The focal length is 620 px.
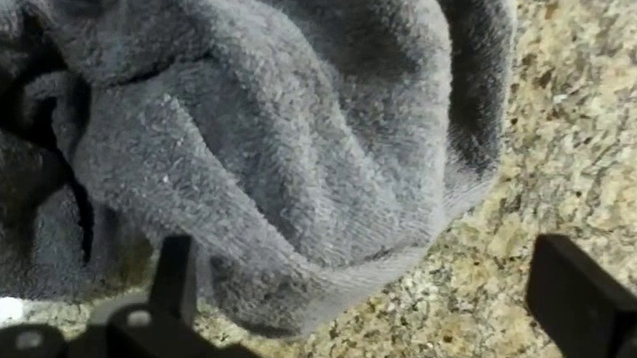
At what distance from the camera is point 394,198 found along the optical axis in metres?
0.23

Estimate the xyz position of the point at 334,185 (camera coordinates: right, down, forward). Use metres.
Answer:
(0.005, 0.002, 0.222)

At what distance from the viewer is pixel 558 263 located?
0.15 metres

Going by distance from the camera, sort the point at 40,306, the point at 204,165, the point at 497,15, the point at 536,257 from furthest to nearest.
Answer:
the point at 40,306, the point at 497,15, the point at 204,165, the point at 536,257

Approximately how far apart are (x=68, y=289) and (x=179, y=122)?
11.5 cm

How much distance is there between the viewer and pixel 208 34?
207mm

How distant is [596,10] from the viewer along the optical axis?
0.36 metres

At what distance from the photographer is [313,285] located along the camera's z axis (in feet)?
0.71

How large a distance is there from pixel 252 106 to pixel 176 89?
31 millimetres

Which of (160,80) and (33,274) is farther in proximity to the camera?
(33,274)

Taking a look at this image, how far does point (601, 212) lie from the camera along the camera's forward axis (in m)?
0.41

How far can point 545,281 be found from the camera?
0.16 metres

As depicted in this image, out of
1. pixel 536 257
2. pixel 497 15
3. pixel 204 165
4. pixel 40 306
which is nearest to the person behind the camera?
pixel 536 257

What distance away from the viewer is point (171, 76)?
22.1 cm

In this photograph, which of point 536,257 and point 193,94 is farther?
point 193,94

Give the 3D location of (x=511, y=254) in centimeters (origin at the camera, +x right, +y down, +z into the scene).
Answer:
(12.1, 4.8, 40.9)

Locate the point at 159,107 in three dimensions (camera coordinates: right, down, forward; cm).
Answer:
(-5.6, -2.5, 21.5)

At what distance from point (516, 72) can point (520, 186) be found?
7.1cm

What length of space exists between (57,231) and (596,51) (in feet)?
1.01

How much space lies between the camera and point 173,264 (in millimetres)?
137

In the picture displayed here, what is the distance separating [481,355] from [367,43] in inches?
10.44

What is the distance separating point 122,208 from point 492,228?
253 millimetres

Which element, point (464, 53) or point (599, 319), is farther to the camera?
point (464, 53)
